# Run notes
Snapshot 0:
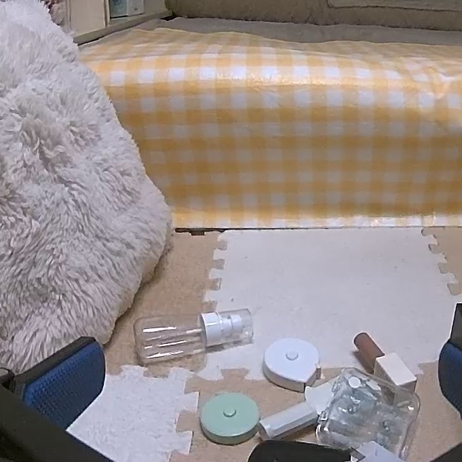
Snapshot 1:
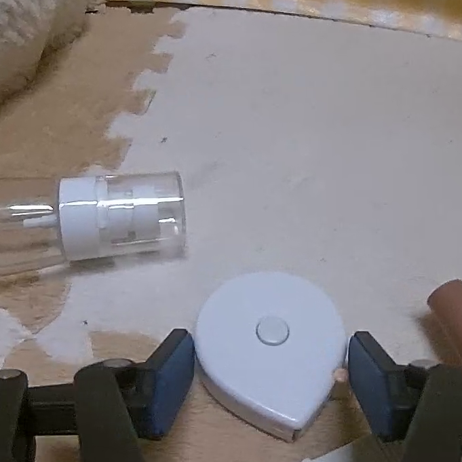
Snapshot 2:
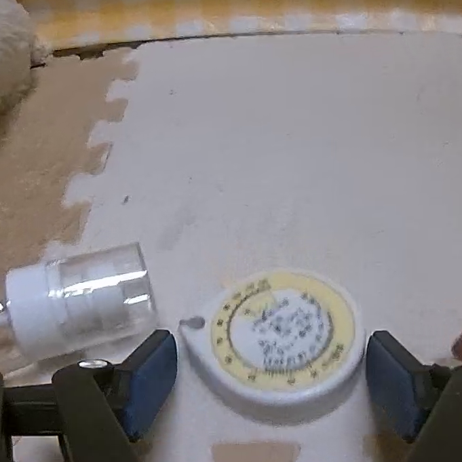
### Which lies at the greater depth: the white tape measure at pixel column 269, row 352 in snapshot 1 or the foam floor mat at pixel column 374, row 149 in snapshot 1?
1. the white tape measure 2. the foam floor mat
2

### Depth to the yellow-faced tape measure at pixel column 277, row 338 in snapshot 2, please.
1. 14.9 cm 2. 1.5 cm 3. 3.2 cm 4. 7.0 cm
1

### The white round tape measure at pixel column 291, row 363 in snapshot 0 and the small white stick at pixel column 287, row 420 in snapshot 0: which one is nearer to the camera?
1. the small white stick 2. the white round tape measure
1

